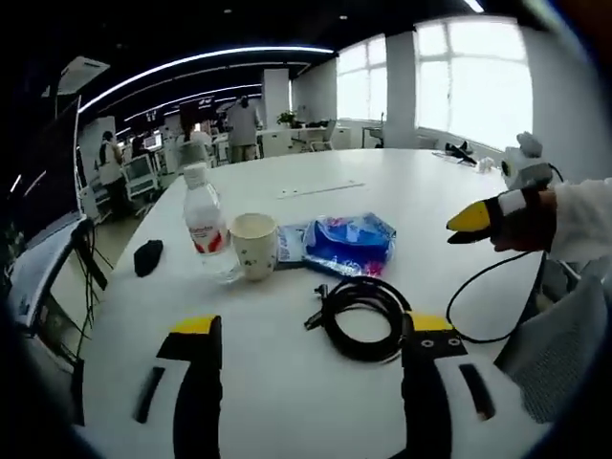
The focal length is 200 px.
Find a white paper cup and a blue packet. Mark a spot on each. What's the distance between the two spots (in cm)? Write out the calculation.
White paper cup: pixel (253, 229), depth ≈ 28.9 cm
Blue packet: pixel (345, 246), depth ≈ 30.2 cm
Offset across the image ≈ 13.9 cm
Depth offset = 30.2 − 28.9 = 1.3 cm
Distance = √(offset across the image² + depth offset²) = √(13.9² + 1.3²) = 14.0 cm
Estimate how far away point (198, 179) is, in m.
0.208
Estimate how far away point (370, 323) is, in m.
0.219
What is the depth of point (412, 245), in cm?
34.7
